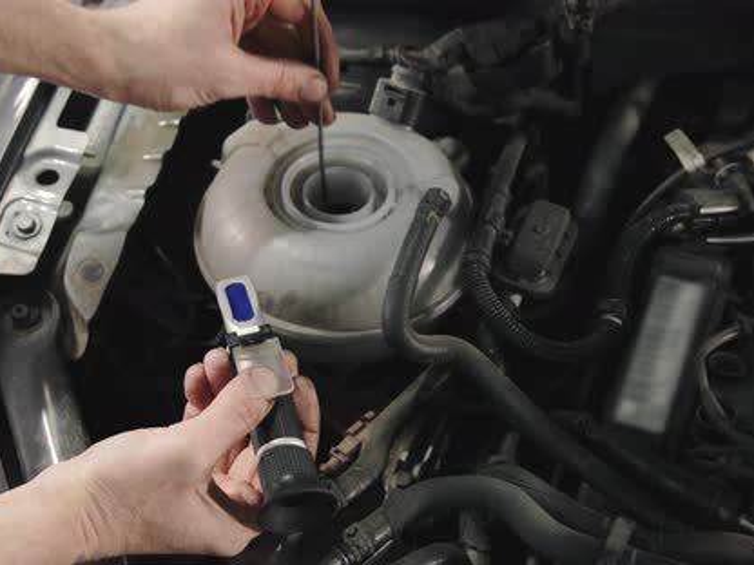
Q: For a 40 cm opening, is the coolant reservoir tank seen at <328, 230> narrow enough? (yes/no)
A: Yes
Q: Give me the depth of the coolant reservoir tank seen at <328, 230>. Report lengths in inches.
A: 41.0
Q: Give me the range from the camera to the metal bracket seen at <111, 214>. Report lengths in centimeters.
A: 109.9
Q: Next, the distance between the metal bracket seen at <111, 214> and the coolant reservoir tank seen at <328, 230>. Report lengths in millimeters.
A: 161
